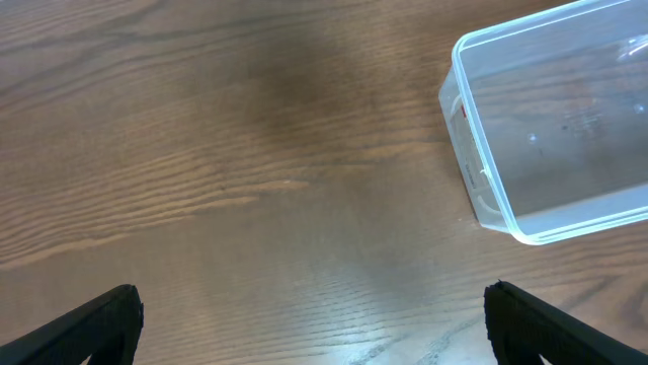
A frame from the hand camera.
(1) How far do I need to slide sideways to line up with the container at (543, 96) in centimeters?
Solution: 24.6 cm to the right
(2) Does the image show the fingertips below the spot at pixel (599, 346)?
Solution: No
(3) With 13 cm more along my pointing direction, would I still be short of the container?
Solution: Yes
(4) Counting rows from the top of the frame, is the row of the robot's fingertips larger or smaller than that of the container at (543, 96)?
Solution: Larger
